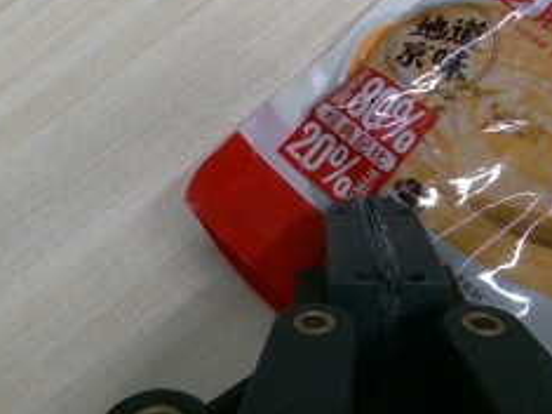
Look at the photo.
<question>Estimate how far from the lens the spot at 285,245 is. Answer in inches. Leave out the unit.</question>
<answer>3.7</answer>
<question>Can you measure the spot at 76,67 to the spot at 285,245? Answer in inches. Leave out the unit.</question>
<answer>2.9</answer>
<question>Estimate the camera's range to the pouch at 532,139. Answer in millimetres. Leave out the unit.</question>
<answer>102</answer>
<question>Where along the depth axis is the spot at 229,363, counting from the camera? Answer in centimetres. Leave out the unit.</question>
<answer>11.2</answer>
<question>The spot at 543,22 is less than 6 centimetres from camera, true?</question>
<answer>No.</answer>
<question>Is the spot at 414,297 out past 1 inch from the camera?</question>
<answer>Yes.</answer>
